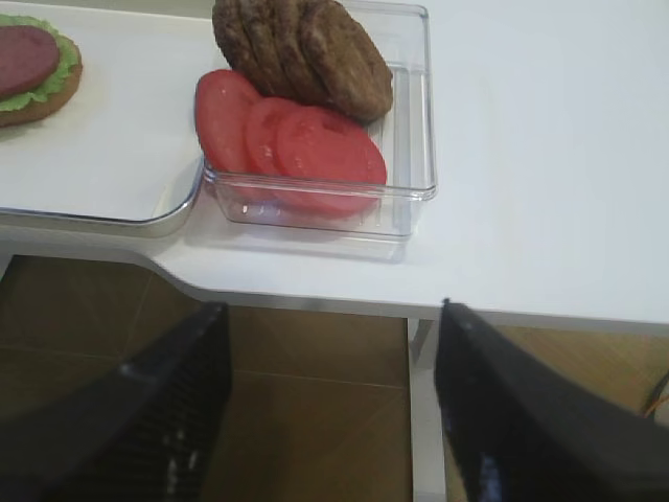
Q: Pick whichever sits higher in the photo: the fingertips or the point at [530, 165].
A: In the photo, the point at [530, 165] appears higher than the fingertips.
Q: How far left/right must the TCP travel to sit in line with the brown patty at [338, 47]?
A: Measured sideways from the fingers, the position of the brown patty at [338, 47] is 0.3 centimetres right.
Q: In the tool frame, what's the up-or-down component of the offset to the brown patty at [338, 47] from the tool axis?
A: Looking through the wrist camera, the vertical separation between the gripper's forward line and the brown patty at [338, 47] is 5.8 centimetres up.
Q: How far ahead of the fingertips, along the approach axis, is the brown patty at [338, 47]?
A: Measured along the approach axis, the fingertips are short of the brown patty at [338, 47] by 26.9 centimetres.
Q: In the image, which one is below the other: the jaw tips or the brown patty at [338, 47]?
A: The jaw tips appear below the brown patty at [338, 47] in the image.
